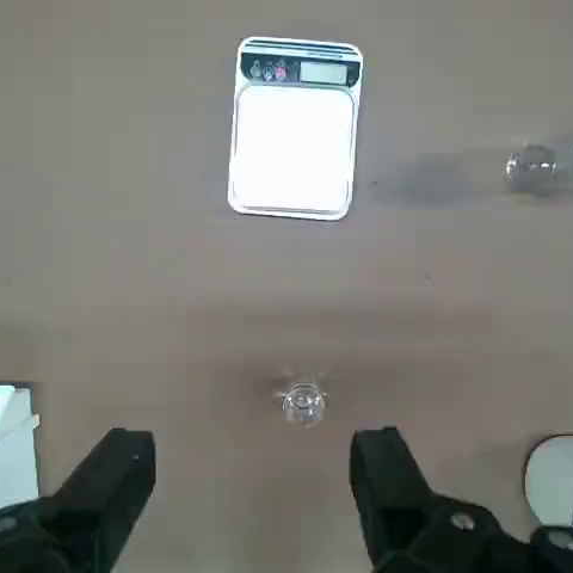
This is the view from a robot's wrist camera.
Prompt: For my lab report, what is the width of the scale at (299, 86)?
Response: 5.7 inches

